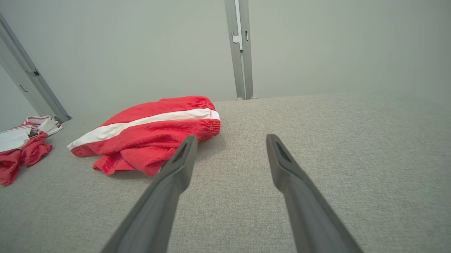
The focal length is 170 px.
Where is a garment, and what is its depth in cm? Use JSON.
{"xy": [138, 139], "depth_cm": 26.3}
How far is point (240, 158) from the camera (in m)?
0.28
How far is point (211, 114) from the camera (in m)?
0.28
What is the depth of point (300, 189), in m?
0.07
